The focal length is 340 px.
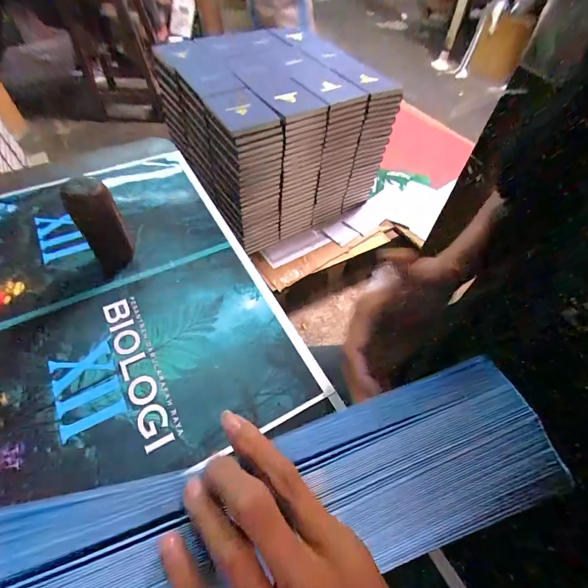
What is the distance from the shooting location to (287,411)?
0.999ft

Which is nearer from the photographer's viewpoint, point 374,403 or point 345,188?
point 374,403

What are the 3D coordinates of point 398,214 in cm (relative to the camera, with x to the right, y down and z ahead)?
(48.3, -36.5, 154.6)

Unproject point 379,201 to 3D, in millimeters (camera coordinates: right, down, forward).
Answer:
(388, -418, 1518)

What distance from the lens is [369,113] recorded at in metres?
1.10

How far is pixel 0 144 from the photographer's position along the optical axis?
4.507 feet

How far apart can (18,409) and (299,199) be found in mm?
1055

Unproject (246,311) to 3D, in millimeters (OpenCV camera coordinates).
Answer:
(-51, 19, 364)

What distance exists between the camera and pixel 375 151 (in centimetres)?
126.1

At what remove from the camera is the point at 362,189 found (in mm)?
1384

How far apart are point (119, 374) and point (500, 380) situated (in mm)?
317

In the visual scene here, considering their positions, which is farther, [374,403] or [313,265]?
[313,265]

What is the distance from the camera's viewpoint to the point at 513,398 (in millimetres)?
210

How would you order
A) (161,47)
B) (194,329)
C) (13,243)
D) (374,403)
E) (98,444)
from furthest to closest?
(161,47) > (13,243) > (194,329) > (98,444) > (374,403)

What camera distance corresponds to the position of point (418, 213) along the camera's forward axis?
5.081 feet

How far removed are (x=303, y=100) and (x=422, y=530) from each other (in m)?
1.16

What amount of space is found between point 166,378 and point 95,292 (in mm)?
139

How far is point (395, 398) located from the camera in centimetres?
20.9

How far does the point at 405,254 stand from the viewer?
1.37 metres

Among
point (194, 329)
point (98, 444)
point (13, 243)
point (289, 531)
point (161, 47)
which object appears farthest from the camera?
point (161, 47)

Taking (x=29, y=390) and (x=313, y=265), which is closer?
(x=29, y=390)

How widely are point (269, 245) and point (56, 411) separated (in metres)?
1.06

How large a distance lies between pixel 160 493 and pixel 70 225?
38.2cm
